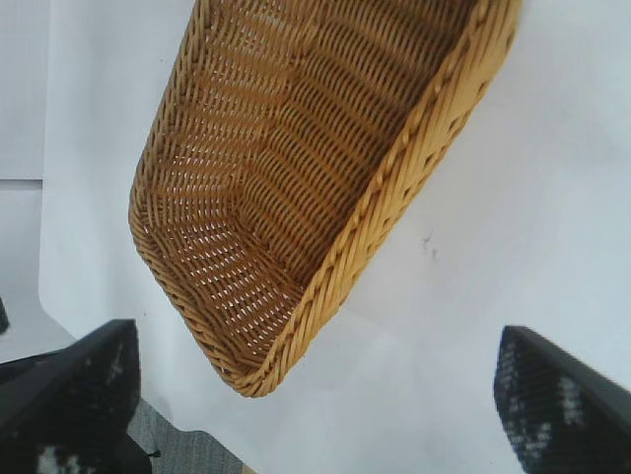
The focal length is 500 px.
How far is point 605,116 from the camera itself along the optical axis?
0.788ft

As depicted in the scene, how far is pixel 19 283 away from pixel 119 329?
0.727 metres

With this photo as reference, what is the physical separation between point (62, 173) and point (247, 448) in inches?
16.56

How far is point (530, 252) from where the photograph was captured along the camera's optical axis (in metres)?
0.266

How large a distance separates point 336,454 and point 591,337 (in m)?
0.201

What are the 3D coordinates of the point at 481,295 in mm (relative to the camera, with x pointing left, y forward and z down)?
(-93, 286, 38)

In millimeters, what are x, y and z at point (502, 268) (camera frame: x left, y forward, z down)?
(-102, 277, 22)

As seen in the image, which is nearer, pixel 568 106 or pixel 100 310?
pixel 568 106

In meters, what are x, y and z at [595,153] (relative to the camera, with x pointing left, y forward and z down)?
(-0.134, 0.244, -0.036)

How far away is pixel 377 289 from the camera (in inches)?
13.10

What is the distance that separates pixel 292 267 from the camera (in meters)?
0.372

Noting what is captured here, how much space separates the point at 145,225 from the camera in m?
0.363

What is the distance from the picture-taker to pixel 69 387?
89mm

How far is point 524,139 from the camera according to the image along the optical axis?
0.263 meters

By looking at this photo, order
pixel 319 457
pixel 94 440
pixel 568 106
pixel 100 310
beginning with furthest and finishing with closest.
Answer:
pixel 100 310 > pixel 319 457 > pixel 568 106 > pixel 94 440

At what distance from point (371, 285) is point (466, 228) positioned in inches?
3.13

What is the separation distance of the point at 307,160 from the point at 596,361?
21.4cm

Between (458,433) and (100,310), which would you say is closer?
(458,433)

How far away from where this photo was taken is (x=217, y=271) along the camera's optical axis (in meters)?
0.355

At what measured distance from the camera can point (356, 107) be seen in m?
0.328

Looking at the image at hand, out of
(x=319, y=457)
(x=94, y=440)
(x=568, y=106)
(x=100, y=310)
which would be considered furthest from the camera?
(x=100, y=310)

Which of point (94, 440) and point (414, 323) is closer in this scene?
point (94, 440)

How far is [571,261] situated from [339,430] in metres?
0.203
